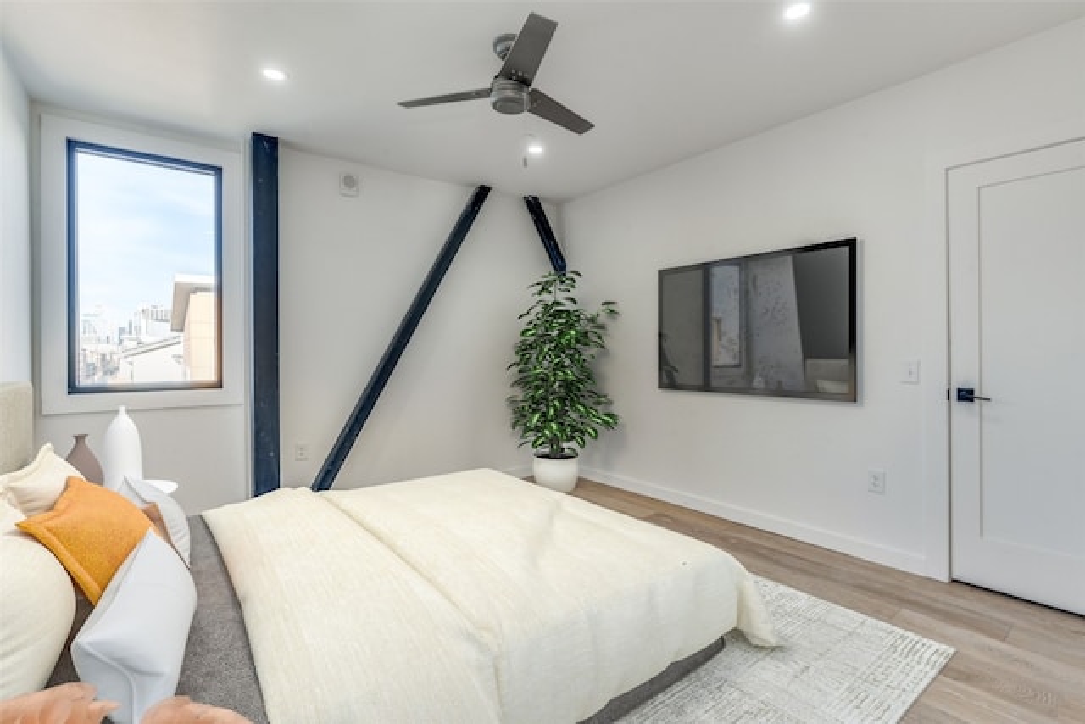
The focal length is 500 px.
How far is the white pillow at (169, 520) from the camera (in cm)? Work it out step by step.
Edges: (120, 481), (191, 558)
Actual size ≈ 35.3 cm
Size in the image = √((191 - 120)² + (558 - 481)²) = 105 px
Distance from the camera = focal length × actual size / size in the image = 500 × 35.3 / 105 = 168.1 cm
